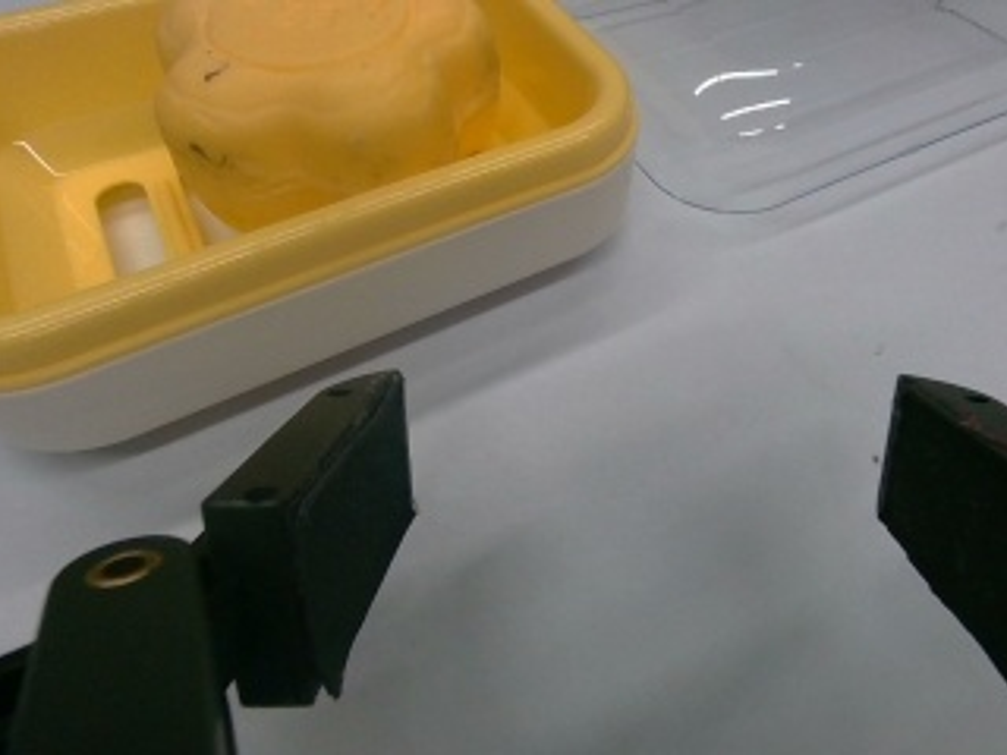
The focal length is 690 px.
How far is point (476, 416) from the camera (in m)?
0.130
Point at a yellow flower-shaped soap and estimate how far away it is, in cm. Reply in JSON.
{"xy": [325, 95], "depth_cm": 11.3}
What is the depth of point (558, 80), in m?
0.143
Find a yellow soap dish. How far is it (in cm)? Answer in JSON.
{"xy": [86, 341], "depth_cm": 9.9}
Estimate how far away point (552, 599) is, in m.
0.112
